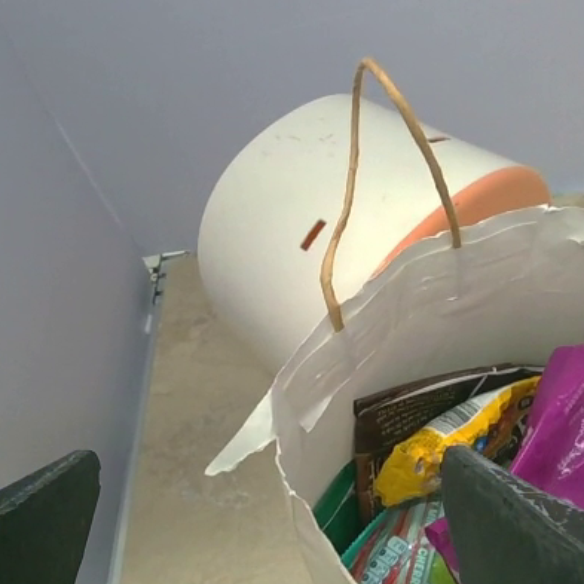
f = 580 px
How far in front of the end effector tip, along its axis, is the bag @ (525, 283)? Answer in a sentence.
Answer: The approach depth from the fingertips to the bag @ (525, 283) is about 0.153 m.
find the forward offset of the dark brown chip packet @ (390, 415) from the fingertips along the tool axis
Answer in a sentence.
Answer: Along the gripper's pointing direction, the dark brown chip packet @ (390, 415) lies ahead of the fingertips by 0.113 m.
Give the horizontal offset in the image from the fingertips to the bag @ (525, 283). Answer in a sentence.
Answer: I need to move sideways to line up with the bag @ (525, 283), and the move is 0.128 m to the right.
